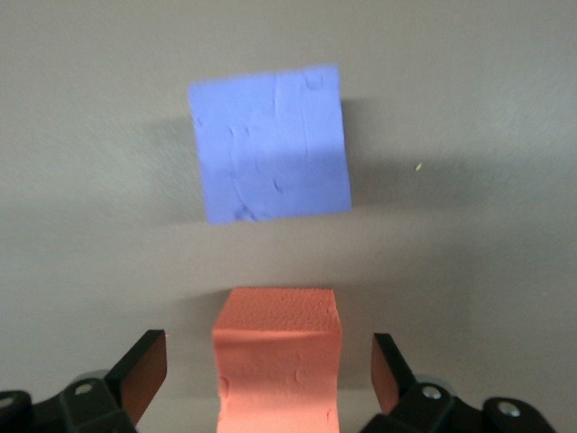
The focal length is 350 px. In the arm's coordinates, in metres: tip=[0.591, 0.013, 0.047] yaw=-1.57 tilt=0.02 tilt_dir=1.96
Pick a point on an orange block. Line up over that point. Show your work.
Orange block: at (277, 338)
Going straight down, the gripper lands at: (269, 352)
Offset right in the picture ≈ 0.005 m
Offset up in the picture ≈ 0.010 m
Picture right, in the arm's axes = (cos(yaw), sin(yaw)) = (cos(-1.57), sin(-1.57)) = (0.001, -1.000)
Picture up, in the arm's axes = (-sin(yaw), cos(yaw)) = (1.000, 0.001)
Move = offset right * picture right + offset up * picture up = 0.005 * (0.001, -1.000) + 0.010 * (1.000, 0.001) = (0.010, -0.005) m
Target = tip + move = (0.591, 0.013) + (0.010, -0.005) = (0.601, 0.008) m
Distance to move = sqrt(0.010^2 + (-0.005)^2) = 0.011 m
Lined up before the move (within 0.02 m)? 0.011 < 0.02, so yes
